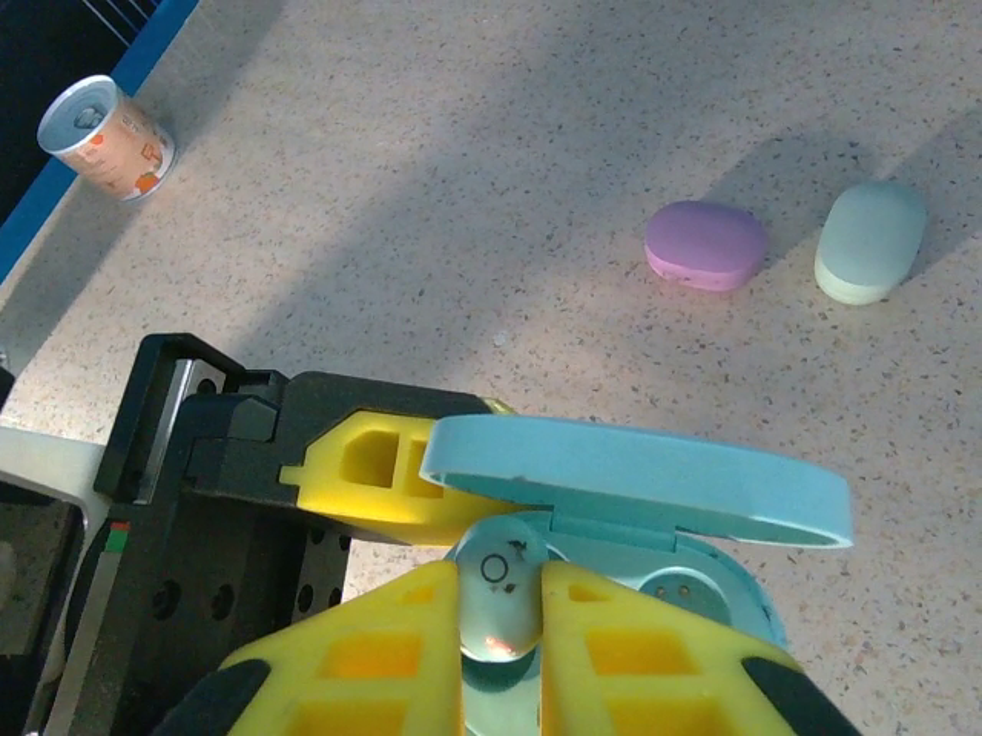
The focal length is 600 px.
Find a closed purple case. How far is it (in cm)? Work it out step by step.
Location: (706, 244)
Endpoints: (647, 230), (761, 260)
Size in the image = √((761 − 647)² + (260 − 230)²) = 118 px
Actual size ≈ 5.8 cm
Distance from the camera = focal length × actual size / size in the image = 600 × 5.8 / 118 = 29.5 cm
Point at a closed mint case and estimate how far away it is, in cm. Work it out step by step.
Location: (870, 243)
Endpoints: (848, 305), (889, 181)
Size in the image = √((889 − 848)² + (305 − 181)²) = 131 px
Actual size ≈ 6.2 cm
Distance from the camera = focal length × actual size / size in the image = 600 × 6.2 / 131 = 28.4 cm
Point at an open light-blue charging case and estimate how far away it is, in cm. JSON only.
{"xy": [639, 483], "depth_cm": 6.9}
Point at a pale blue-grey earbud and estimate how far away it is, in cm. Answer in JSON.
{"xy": [502, 591], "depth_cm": 8.7}
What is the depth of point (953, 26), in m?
0.332
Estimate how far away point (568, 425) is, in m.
0.074
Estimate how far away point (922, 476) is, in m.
0.257
